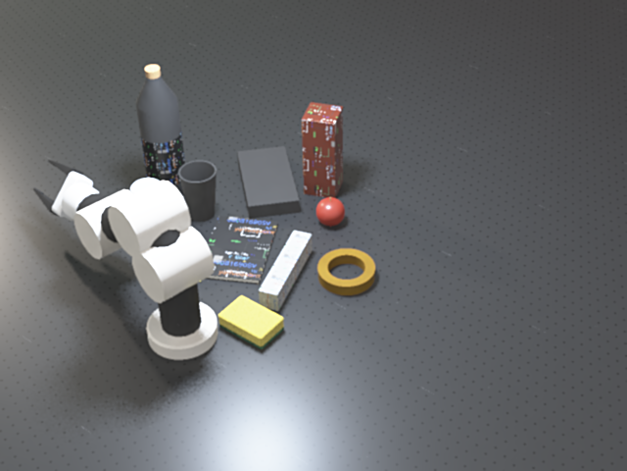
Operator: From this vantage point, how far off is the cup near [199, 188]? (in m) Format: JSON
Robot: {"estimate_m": 2.17}
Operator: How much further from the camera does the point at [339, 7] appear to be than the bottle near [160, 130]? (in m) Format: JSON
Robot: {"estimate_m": 0.81}
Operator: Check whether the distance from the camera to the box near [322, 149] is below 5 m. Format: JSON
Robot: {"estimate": true}
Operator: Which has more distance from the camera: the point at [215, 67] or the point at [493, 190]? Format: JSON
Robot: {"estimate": "point at [215, 67]"}
